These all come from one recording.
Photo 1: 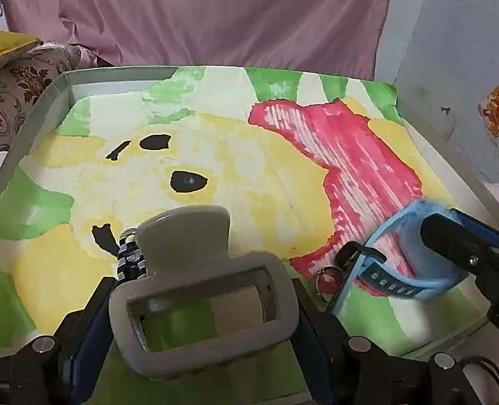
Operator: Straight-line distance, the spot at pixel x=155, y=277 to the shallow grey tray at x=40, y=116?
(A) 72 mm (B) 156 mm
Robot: B
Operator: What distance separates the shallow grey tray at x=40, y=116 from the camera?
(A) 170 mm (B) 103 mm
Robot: A
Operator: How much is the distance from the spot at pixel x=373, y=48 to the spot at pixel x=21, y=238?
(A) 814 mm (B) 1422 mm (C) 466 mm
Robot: B
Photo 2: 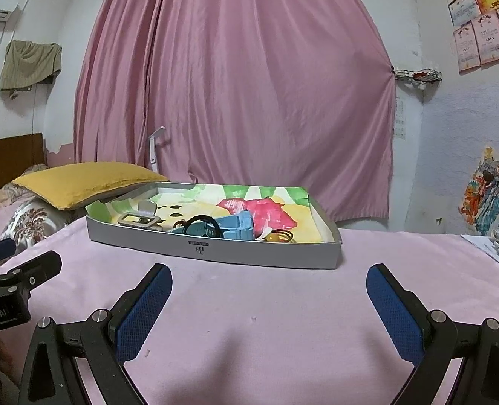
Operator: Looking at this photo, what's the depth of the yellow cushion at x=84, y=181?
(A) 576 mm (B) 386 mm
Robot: A
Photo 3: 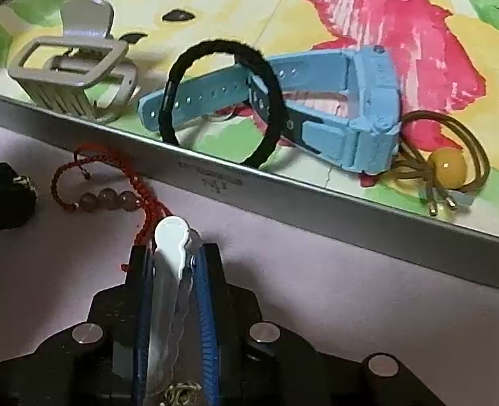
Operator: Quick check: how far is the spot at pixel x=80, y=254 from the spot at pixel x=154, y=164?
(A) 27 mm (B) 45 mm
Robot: B
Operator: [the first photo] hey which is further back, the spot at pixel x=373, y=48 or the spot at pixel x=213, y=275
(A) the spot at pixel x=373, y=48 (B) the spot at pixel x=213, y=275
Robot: A
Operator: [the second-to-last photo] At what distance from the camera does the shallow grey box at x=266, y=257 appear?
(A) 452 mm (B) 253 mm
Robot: B
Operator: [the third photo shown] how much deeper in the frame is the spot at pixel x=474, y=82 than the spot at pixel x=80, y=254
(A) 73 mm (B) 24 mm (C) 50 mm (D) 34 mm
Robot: A
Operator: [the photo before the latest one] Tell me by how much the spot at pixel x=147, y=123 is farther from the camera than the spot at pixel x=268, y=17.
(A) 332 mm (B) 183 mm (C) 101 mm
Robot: A
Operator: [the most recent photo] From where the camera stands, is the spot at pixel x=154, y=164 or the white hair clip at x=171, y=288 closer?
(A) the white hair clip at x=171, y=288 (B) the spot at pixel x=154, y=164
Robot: A
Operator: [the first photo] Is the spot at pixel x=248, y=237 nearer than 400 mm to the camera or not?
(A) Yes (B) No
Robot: A
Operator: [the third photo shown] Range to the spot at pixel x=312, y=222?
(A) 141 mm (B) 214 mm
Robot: A
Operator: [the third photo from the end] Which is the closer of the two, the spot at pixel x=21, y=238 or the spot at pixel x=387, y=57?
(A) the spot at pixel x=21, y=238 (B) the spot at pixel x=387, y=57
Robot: A
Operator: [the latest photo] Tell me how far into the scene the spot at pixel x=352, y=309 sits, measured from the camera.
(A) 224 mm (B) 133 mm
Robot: B
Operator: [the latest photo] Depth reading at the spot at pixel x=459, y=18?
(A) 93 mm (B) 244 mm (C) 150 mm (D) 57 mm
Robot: B
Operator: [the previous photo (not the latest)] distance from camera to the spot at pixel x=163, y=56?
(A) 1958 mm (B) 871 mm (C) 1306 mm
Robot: C
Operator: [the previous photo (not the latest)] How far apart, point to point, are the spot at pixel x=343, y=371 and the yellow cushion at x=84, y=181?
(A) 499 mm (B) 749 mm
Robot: B
